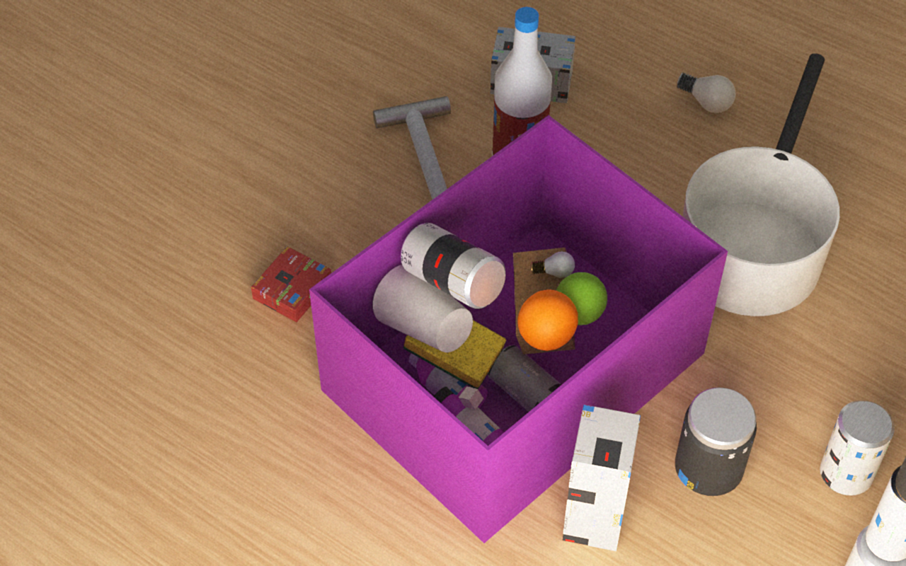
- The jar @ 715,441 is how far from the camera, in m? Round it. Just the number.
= 1.9
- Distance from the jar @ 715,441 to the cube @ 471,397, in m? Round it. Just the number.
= 0.3
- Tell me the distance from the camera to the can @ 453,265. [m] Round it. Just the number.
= 1.9
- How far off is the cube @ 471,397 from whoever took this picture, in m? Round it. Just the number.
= 1.9
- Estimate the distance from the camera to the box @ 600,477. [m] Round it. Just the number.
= 1.8
